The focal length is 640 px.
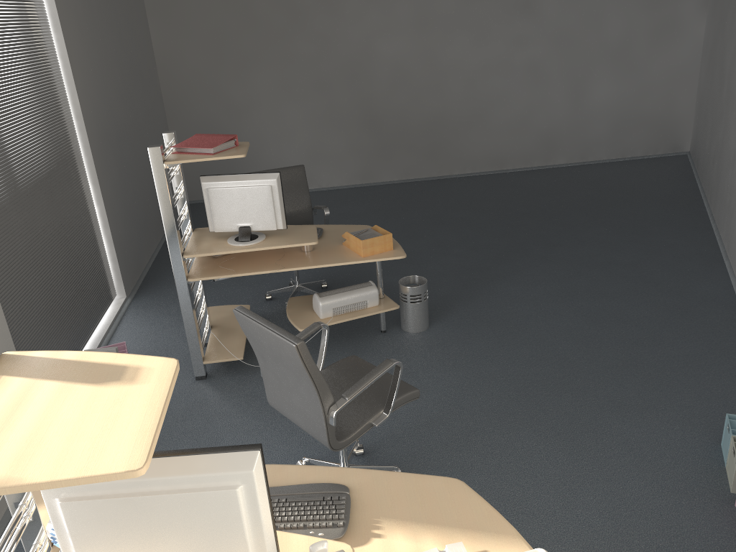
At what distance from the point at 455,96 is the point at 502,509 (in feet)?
20.7

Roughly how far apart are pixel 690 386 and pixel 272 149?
234 inches

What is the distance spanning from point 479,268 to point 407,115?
333cm

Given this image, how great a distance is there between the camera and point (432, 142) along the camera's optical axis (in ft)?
27.8

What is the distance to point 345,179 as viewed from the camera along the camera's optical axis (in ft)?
28.0

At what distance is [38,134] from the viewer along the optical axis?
13.9 ft

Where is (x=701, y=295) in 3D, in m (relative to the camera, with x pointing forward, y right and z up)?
(4.89, 2.56, -0.15)

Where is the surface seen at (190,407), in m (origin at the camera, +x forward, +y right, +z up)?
(3.98, -1.11, -0.82)

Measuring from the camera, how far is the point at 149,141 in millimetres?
6946

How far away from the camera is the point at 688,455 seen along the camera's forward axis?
3.25 metres

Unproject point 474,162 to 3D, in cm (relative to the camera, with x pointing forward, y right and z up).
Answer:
(863, 144, 154)

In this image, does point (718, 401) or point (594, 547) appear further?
point (718, 401)

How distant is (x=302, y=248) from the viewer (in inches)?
169

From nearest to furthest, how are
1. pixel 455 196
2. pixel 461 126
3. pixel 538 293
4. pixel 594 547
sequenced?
pixel 594 547, pixel 538 293, pixel 455 196, pixel 461 126

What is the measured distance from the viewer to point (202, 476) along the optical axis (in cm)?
144

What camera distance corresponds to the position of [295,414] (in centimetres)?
285

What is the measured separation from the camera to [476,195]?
307 inches

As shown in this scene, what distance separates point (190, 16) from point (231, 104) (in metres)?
1.10

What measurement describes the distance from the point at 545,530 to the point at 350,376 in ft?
3.70

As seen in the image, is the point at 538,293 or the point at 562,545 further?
the point at 538,293

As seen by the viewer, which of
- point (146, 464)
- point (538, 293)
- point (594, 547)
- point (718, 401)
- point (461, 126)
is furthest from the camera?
point (461, 126)

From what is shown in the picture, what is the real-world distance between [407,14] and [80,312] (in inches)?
212

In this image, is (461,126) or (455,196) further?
(461,126)
